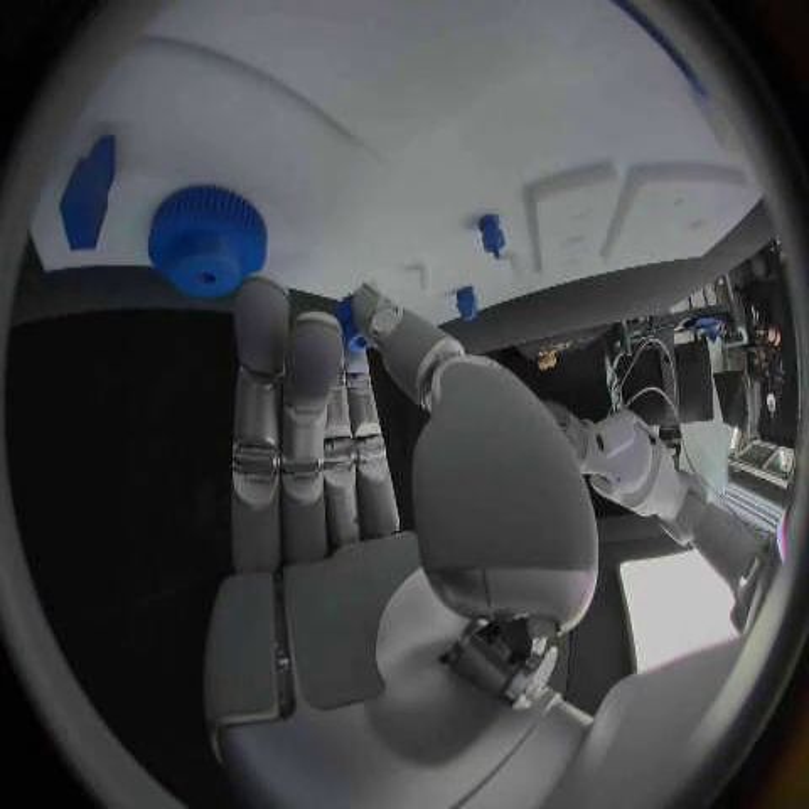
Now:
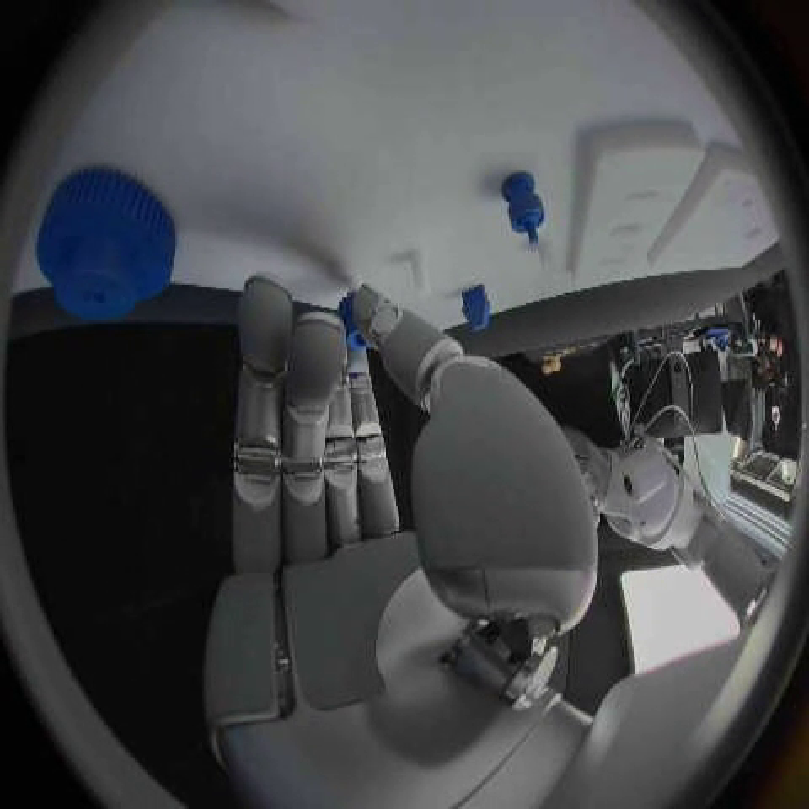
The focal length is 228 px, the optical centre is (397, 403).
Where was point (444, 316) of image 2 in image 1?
[441, 312]
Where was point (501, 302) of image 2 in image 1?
[487, 299]
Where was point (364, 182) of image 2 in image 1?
[391, 225]
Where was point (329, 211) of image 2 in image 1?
[367, 240]
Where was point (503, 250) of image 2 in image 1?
[482, 261]
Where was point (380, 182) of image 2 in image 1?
[400, 225]
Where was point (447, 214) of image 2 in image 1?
[442, 241]
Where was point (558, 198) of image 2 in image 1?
[517, 225]
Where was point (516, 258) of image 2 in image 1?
[492, 266]
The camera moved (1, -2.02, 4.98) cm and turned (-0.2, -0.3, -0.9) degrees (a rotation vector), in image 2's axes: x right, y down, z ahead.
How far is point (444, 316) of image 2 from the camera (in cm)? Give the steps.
Same point in image 1: (441, 312)
Lens distortion: too large to triangulate
Depth ≈ 21.2 cm
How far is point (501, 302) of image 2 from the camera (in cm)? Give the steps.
Same point in image 1: (487, 299)
Lens distortion: too large to triangulate
Depth ≈ 19.1 cm
